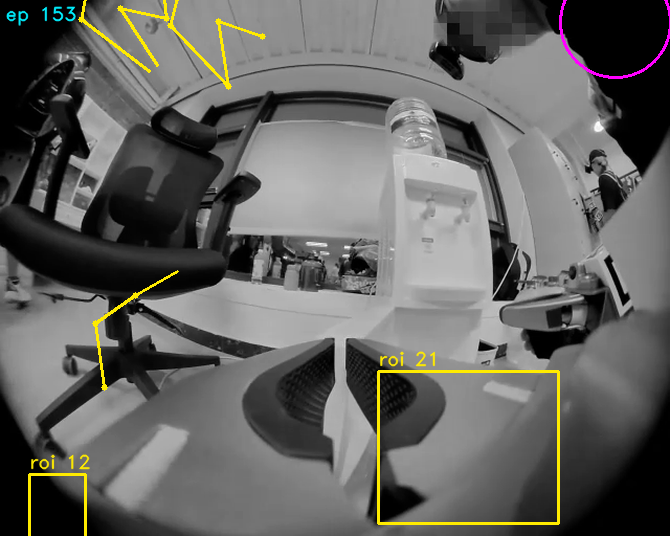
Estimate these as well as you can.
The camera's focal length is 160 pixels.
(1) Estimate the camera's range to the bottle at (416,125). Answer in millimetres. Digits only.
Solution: 448
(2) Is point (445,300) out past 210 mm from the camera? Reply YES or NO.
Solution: YES.
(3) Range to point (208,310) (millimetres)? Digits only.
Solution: 681
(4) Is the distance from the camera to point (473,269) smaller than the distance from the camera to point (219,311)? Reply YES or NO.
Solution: YES.
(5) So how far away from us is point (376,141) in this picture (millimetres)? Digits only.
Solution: 1203
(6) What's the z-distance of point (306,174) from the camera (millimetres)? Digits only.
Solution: 1150
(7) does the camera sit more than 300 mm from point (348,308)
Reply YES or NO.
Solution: YES.
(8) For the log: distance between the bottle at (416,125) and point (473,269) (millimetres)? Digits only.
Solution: 559
